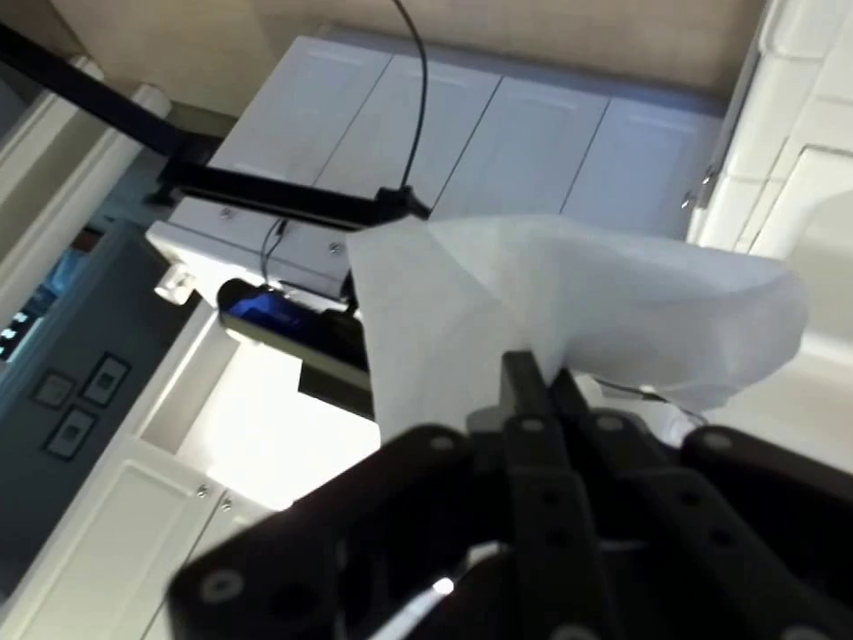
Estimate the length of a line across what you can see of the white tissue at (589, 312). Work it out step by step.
Real size ≈ 12.1 cm
Edge pixels: (363, 333), (805, 294)
Size in pixels = √((805 - 363)² + (333 - 294)²) = 444 px
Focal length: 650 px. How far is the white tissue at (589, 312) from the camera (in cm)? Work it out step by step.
Depth = focal length · real size / size in pixels = 650 · 12.1 / 444 = 17.7 cm
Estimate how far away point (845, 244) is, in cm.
93.2
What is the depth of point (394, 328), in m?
0.181
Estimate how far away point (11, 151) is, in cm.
321.3
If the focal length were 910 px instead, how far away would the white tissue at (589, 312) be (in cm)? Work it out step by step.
Depth = focal length · real size / size in pixels = 910 · 12.1 / 444 = 24.8 cm
